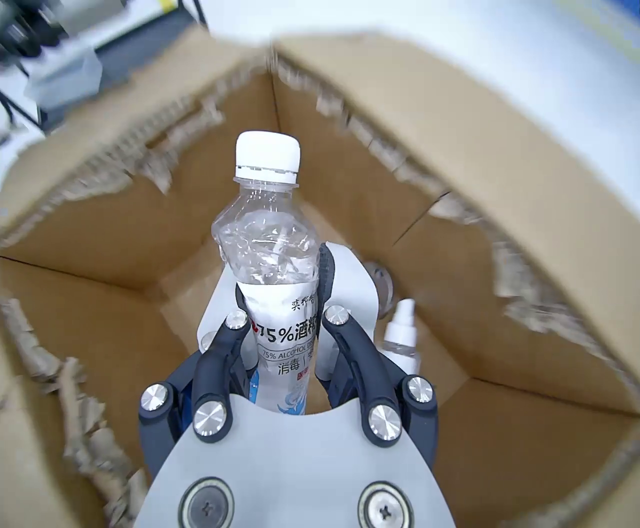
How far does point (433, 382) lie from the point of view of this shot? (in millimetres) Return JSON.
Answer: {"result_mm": 233}
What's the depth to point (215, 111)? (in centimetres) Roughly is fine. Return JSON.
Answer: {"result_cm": 18}
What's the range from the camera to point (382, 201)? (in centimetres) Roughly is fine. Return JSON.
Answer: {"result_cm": 18}
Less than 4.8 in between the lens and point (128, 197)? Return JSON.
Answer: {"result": false}
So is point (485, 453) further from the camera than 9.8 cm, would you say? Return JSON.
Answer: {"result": true}
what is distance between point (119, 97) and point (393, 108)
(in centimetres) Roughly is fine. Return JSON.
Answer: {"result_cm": 18}
